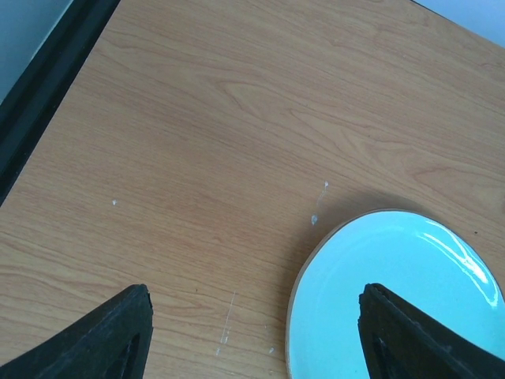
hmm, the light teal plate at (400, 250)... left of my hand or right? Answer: Right
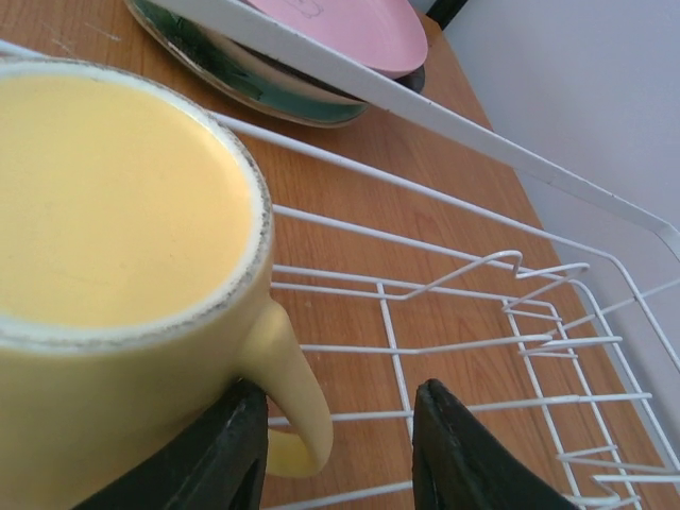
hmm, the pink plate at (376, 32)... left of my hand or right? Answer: Right
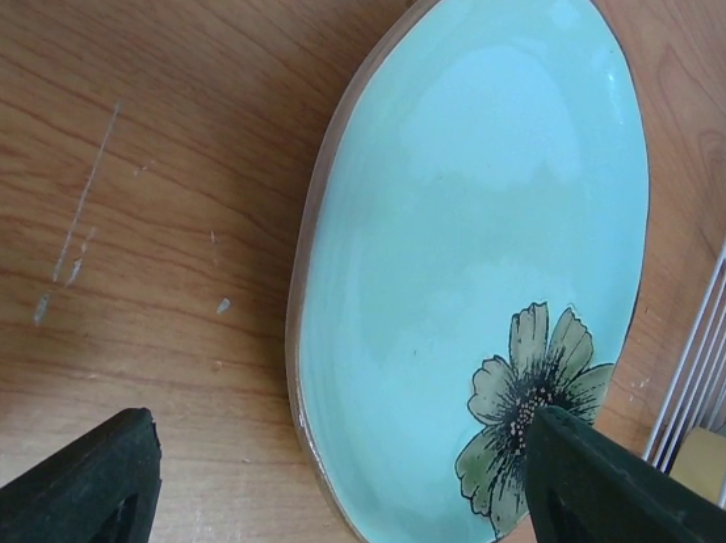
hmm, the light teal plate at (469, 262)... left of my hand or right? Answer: Right
